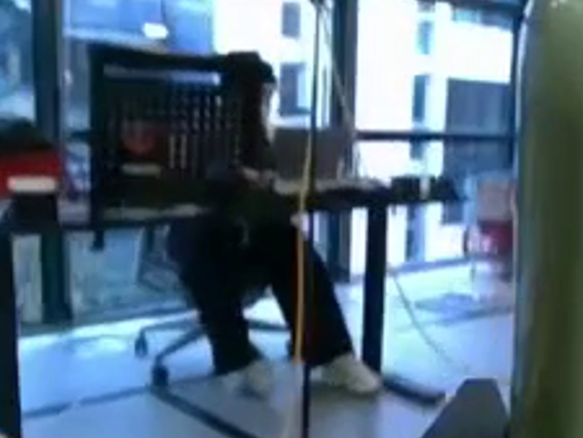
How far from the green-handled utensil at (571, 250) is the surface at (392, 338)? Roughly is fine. Approx. 12 feet
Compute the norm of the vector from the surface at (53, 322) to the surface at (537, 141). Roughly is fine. Approx. 12 feet
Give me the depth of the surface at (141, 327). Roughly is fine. Approx. 12 feet
